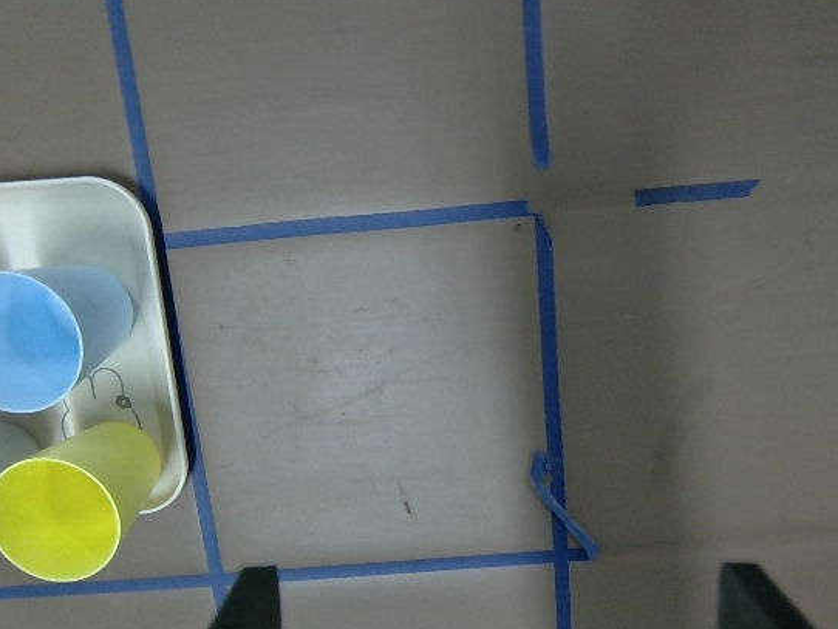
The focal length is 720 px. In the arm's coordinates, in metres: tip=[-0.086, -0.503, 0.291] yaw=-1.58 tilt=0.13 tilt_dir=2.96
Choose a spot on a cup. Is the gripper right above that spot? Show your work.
Cup: at (30, 331)
Going straight down, the gripper lands at: (477, 297)
Gap right in the image ≈ -0.271 m
Gap up in the image ≈ -0.013 m
Image right, in the arm's axes = (cos(yaw), sin(yaw)) = (cos(-1.58), sin(-1.58)) = (-0.009, -1.000)
Image up, in the arm's axes = (-sin(yaw), cos(yaw)) = (1.000, -0.009)
Move = gap right × image right + gap up × image up = -0.271 × (-0.009, -1.000) + (-0.013) × (1.000, -0.009) = (-0.011, 0.271) m
Goal = tip + move = (-0.086, -0.503) + (-0.011, 0.271) = (-0.097, -0.232) m
Distance to move = √((-0.011)² + 0.271²) = 0.271 m
Lined up (within 0.02 m)? 0.271 ≥ 0.02, so no
